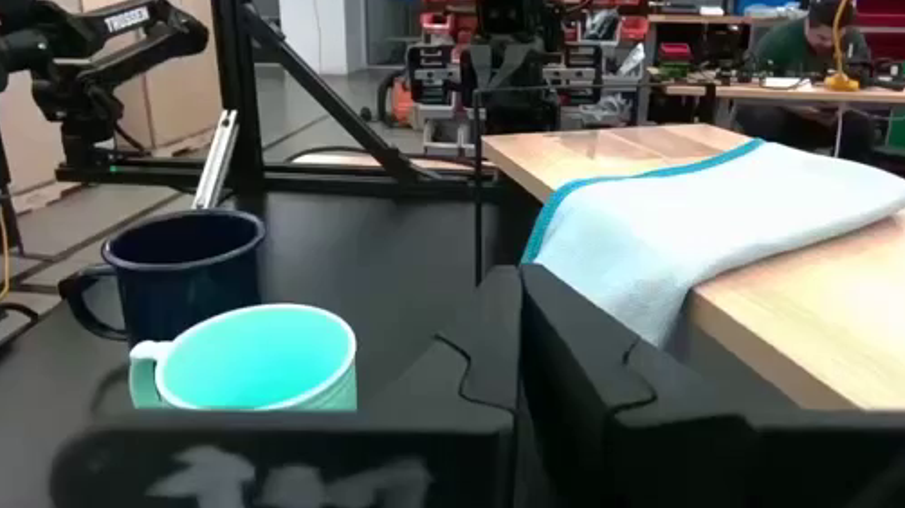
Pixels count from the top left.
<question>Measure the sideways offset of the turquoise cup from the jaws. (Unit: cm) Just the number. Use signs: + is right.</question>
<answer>-11.2</answer>
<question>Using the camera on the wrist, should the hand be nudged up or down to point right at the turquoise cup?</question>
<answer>down</answer>
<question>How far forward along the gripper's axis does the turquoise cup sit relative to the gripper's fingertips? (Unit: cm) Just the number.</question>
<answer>15.1</answer>
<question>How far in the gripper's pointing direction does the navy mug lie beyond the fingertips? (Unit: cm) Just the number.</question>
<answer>22.4</answer>
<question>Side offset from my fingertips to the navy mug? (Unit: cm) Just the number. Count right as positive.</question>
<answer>-17.9</answer>
